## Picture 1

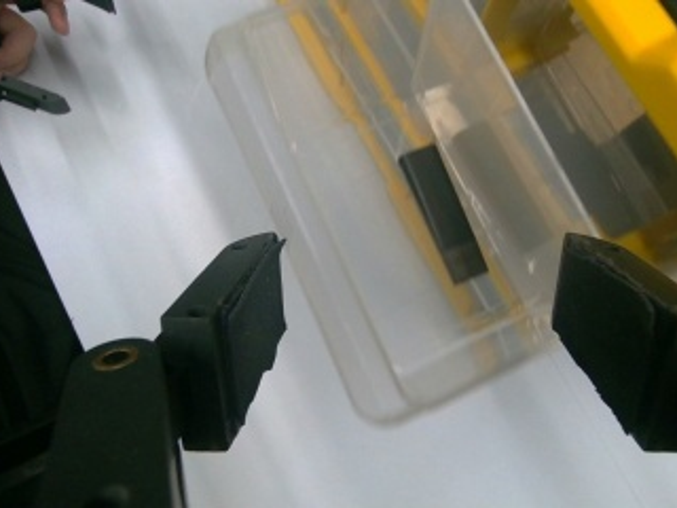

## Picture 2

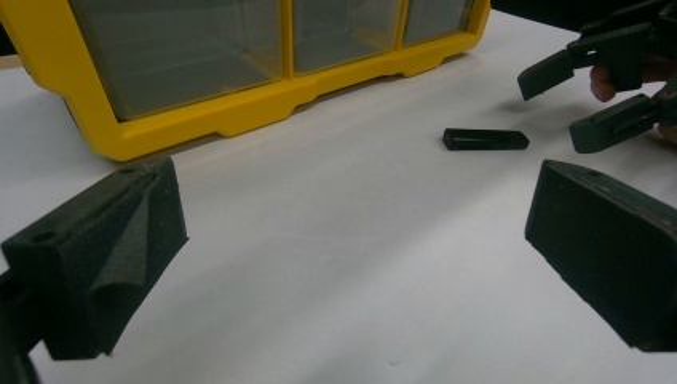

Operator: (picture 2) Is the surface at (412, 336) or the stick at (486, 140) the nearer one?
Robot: the surface at (412, 336)
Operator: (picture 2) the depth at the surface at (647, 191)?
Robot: about 23.1 cm
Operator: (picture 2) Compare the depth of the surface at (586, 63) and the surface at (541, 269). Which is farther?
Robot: the surface at (586, 63)
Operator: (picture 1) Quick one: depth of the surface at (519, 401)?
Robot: about 38.8 cm
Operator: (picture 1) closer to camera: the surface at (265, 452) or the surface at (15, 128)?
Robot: the surface at (265, 452)
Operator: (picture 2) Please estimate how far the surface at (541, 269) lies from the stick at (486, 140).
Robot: about 10.6 cm
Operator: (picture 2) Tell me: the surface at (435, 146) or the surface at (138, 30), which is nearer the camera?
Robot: the surface at (138, 30)
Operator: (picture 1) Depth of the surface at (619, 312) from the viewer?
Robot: about 7.9 cm
